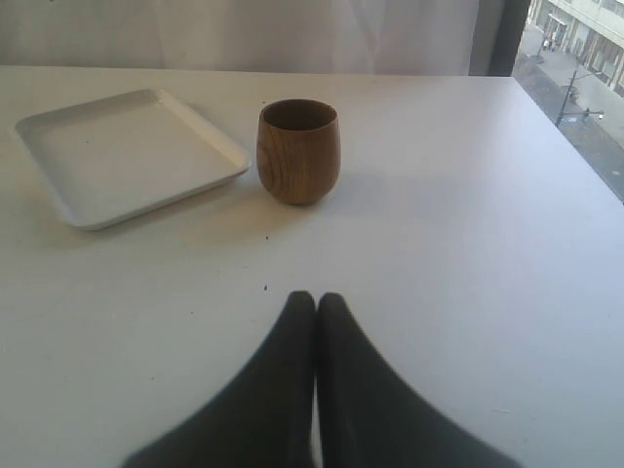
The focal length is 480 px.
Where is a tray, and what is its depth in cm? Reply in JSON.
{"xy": [127, 156], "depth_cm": 52.4}
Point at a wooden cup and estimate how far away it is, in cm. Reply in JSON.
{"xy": [298, 151], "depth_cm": 41.9}
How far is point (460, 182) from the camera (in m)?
0.506
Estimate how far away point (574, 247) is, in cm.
42.4
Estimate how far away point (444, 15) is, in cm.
71.6
